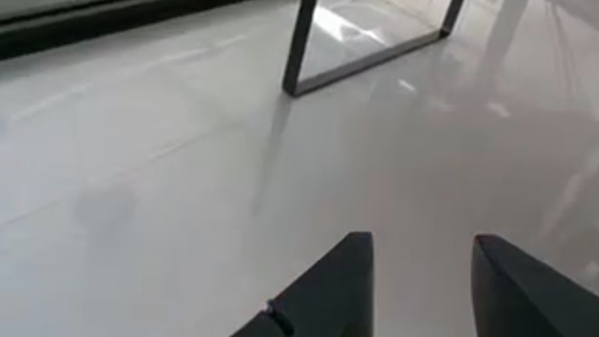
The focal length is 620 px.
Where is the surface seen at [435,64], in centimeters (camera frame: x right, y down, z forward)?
(11.1, -8.4, 49.2)

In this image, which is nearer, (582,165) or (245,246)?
(245,246)

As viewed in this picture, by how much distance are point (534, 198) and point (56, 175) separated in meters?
0.276

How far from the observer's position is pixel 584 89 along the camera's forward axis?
514 mm

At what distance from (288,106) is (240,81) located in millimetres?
38

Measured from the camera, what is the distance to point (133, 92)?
0.382m

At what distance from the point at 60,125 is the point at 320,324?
1.002ft

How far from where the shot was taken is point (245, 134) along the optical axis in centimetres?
37.3

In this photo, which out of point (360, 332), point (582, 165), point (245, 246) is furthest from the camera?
point (582, 165)

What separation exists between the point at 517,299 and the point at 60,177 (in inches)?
10.93

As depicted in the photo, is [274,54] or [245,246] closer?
[245,246]

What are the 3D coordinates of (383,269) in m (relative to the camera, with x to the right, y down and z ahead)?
(0.043, 0.051, 0.311)

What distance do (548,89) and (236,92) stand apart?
10.48 inches

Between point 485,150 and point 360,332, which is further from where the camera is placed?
point 485,150

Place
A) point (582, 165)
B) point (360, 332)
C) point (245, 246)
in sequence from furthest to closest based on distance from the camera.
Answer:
1. point (582, 165)
2. point (245, 246)
3. point (360, 332)

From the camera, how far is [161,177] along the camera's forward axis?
1.082 feet

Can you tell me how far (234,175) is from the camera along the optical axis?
34.3 cm

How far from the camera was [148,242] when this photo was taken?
0.966 feet

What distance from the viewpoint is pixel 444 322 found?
29.3cm

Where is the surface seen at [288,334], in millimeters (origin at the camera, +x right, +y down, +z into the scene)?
(-1, 18, 69)

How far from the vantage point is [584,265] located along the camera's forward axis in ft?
1.128

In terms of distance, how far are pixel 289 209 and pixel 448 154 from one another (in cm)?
12.8

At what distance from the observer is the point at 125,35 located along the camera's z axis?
430mm
